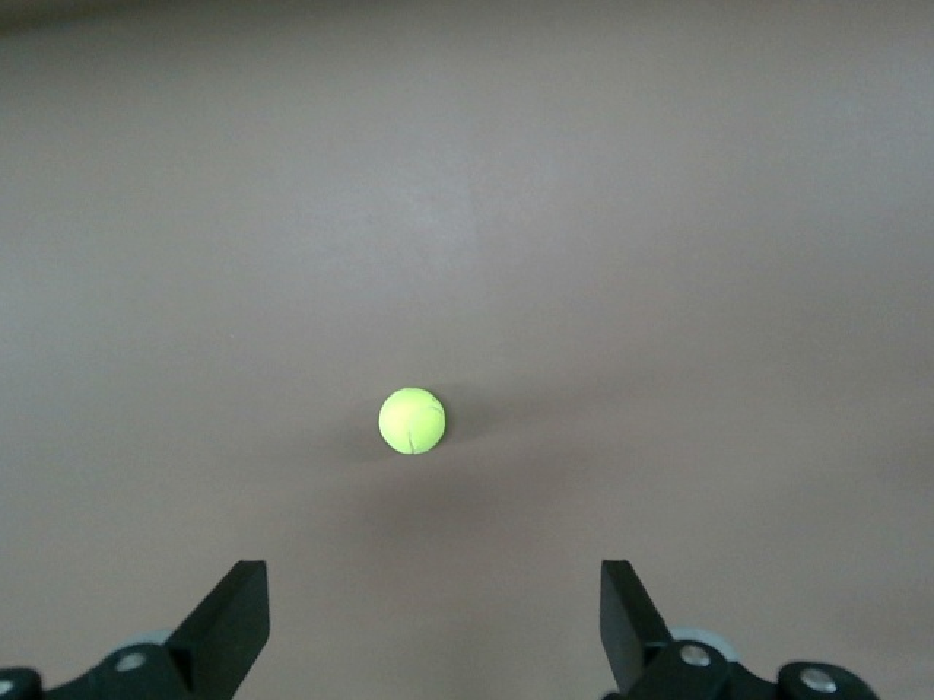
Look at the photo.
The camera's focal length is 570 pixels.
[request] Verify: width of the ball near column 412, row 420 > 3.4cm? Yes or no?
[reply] Yes.
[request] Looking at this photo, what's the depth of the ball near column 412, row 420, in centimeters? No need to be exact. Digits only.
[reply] 55
